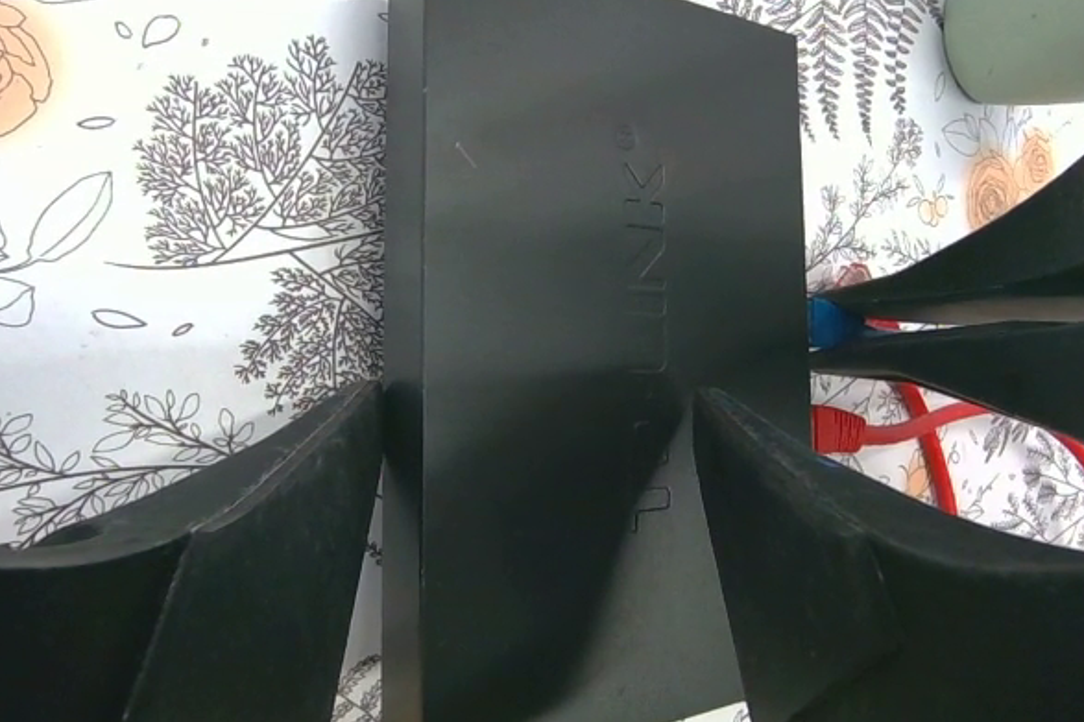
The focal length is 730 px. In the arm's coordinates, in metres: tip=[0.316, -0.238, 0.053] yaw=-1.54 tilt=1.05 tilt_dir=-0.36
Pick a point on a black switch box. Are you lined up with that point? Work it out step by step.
Black switch box: at (595, 215)
Where the gripper would land, going straight down: (540, 402)
Error right in the image ≈ 0.006 m
Error up in the image ≈ 0.038 m
Image right, in the arm's axes = (cos(yaw), sin(yaw)) = (cos(-1.54), sin(-1.54)) = (0.031, -1.000)
Image up, in the arm's axes = (-sin(yaw), cos(yaw)) = (1.000, 0.031)
Move = error right · image right + error up · image up = 0.006 · (0.031, -1.000) + 0.038 · (1.000, 0.031) = (0.038, -0.005) m
Target = tip + move = (0.316, -0.238) + (0.038, -0.005) = (0.354, -0.243) m
Length of the move = √(0.038² + (-0.005)²) = 0.038 m
Lined up (within 0.02 m)? 0.038 ≥ 0.02, so no
